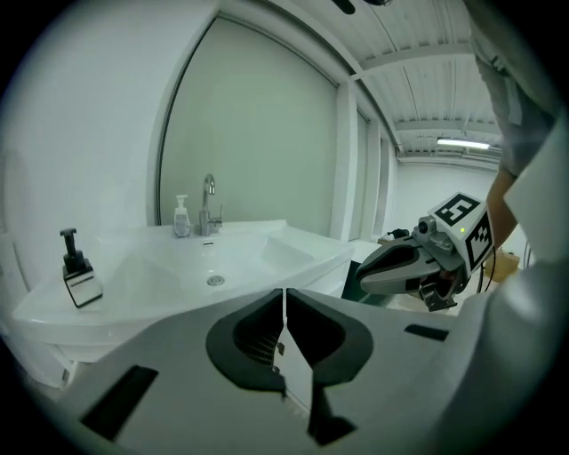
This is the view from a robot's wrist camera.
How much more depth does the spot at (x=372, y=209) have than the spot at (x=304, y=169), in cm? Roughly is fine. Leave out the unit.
90
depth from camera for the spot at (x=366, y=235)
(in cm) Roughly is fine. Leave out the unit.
214
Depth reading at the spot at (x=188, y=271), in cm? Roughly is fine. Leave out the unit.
45
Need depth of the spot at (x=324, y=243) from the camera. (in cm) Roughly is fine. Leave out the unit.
61
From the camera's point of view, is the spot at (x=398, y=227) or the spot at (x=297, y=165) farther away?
spot at (x=398, y=227)
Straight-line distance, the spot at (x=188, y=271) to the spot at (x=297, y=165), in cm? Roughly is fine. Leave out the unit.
107
